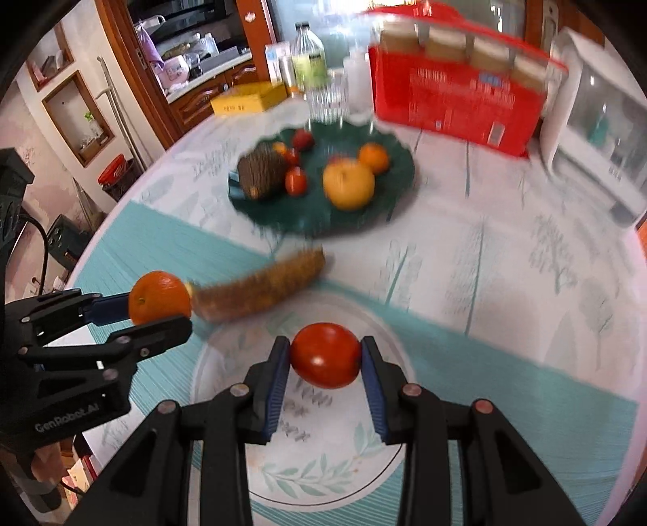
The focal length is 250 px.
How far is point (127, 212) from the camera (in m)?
0.36
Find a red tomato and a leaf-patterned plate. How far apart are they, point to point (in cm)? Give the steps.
Red tomato: pixel (326, 355), depth ≈ 10.5 cm
Leaf-patterned plate: pixel (324, 482), depth ≈ 14.9 cm
Difference in the image plane ≈ 13.0 cm
Depth difference = 14.9 - 10.5 = 4.4 cm
Distance = √(difference in the image plane² + depth difference²) = √(13.0² + 4.4²) = 13.7 cm
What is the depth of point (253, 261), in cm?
25.7
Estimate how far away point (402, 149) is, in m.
0.28
